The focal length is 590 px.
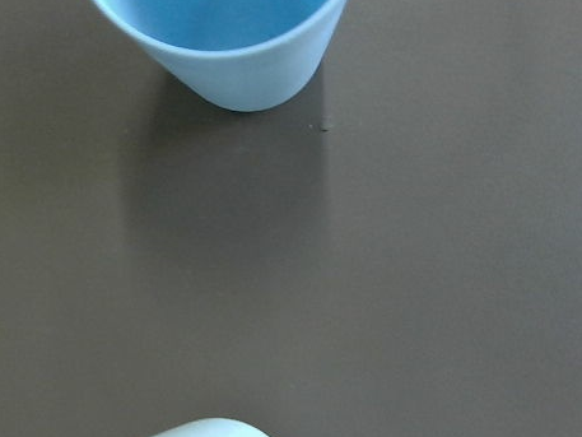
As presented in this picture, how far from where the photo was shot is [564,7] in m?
0.23

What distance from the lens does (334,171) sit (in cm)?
22.4

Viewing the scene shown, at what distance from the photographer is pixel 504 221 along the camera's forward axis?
220 mm

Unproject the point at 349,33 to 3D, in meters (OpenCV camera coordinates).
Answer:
(0.022, -0.071, 0.230)

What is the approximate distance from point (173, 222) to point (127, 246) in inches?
0.79

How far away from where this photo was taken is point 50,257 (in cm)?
22.4

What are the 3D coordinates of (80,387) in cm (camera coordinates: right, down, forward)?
(-8.0, 6.4, 21.8)

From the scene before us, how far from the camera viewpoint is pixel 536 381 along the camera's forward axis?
0.21 meters

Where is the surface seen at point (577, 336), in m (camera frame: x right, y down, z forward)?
(0.102, 0.043, 0.214)

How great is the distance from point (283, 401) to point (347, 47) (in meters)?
0.14

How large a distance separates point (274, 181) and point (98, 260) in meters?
0.07

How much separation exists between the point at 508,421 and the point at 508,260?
0.06 m

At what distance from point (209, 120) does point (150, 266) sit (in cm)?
6.1

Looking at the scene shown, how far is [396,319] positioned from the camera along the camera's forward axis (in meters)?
0.22

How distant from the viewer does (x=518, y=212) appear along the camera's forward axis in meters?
0.22

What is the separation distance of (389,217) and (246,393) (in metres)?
0.08

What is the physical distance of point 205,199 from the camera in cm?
22.5

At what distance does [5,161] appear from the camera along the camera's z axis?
0.23 metres
